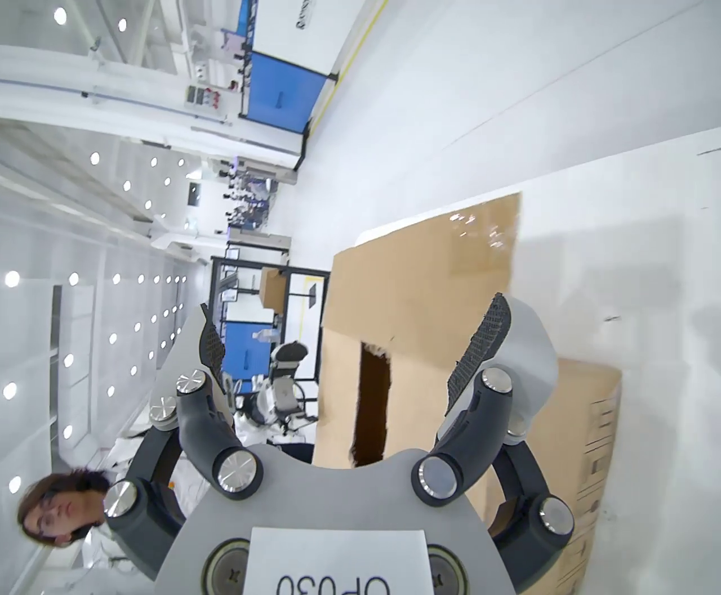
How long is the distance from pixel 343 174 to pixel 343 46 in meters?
1.579

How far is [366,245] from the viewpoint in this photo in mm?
318

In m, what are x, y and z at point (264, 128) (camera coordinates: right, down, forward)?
(-1.168, -2.263, 3.794)

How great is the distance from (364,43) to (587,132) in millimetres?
2620

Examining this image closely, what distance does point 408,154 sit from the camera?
172.5 cm

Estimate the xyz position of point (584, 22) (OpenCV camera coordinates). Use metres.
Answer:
(0.794, -0.873, 0.739)

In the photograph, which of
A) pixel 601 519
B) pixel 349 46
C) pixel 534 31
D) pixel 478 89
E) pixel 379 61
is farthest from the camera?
pixel 349 46

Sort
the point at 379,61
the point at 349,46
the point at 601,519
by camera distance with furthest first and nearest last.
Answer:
the point at 349,46
the point at 379,61
the point at 601,519

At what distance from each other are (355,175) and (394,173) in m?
0.719

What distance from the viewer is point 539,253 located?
0.276m

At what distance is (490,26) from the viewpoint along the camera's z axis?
1.106 meters

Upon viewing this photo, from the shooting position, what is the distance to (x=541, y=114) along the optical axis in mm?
894

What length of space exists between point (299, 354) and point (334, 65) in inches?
151.61

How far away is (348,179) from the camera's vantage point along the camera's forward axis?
8.704 feet

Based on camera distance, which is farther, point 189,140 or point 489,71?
point 189,140

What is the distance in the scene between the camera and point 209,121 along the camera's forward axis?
3444 mm

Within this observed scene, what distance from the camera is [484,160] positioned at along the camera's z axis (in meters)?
1.152

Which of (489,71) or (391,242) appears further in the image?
(489,71)

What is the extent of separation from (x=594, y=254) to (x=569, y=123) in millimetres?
924

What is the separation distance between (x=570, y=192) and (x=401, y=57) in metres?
2.229

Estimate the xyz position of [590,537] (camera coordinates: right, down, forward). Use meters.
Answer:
(0.212, 0.216, 0.195)

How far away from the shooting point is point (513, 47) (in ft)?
3.264

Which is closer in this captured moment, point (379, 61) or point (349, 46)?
point (379, 61)
